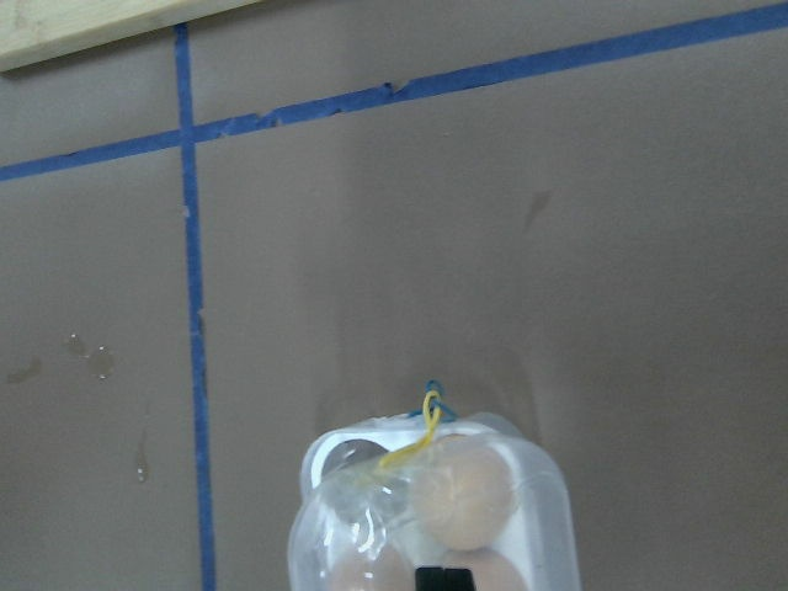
Can you tell whether the egg at <463, 489> is broader than 0.076 metres?
Answer:
no
Give the depth of the egg at <463, 489> relative to the camera.
Answer:
0.223 metres
